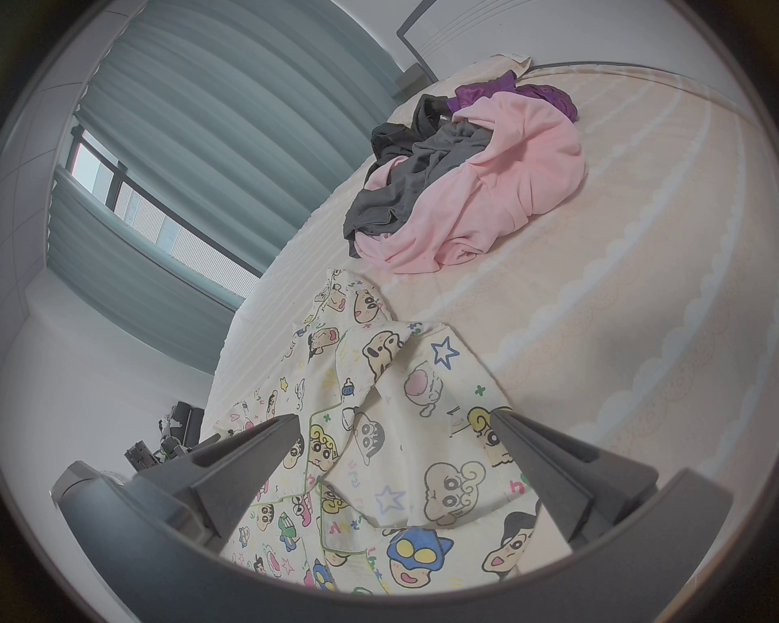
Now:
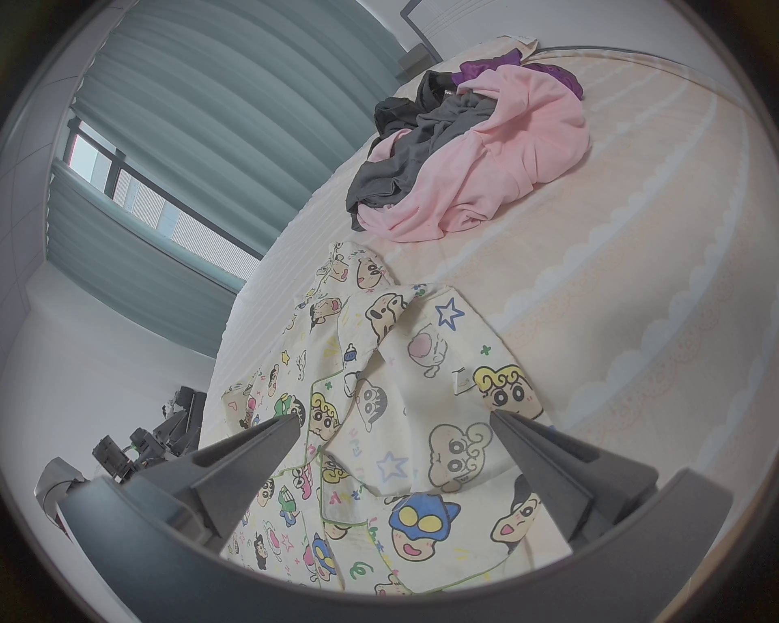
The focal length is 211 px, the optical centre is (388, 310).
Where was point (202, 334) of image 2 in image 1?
[200, 352]
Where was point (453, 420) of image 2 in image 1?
[448, 458]
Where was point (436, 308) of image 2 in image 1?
[432, 345]
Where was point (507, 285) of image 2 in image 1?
[502, 324]
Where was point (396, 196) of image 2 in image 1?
[392, 225]
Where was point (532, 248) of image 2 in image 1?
[527, 285]
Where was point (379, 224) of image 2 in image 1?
[376, 254]
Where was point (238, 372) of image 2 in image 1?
[236, 393]
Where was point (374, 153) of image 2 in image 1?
[371, 180]
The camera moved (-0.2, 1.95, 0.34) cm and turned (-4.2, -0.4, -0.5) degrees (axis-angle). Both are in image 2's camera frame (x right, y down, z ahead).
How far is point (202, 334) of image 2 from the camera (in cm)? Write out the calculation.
Match in image 1: (200, 352)
Lens distortion: too large to triangulate
Estimated depth ≈ 178.1 cm
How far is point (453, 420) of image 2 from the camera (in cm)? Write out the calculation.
Match in image 1: (448, 458)
Lens distortion: too large to triangulate
Estimated depth ≈ 12.6 cm
